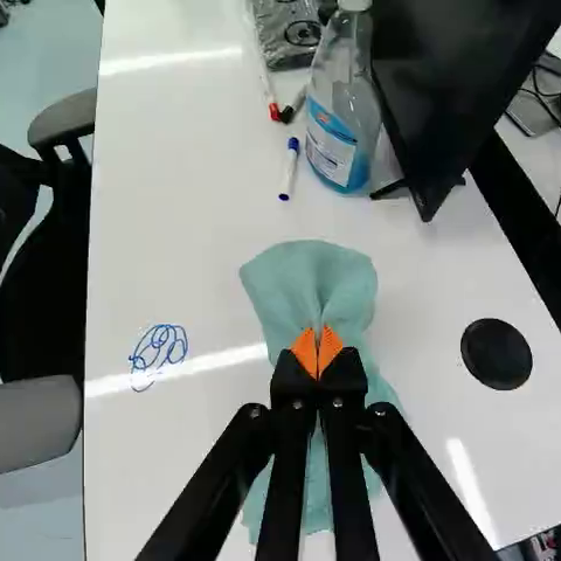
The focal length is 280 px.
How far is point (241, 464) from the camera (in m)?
0.107
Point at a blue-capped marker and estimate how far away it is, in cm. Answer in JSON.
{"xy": [290, 171], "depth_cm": 43.9}
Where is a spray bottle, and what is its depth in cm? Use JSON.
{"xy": [345, 111], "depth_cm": 32.7}
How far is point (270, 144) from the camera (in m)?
0.475
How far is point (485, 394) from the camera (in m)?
0.337
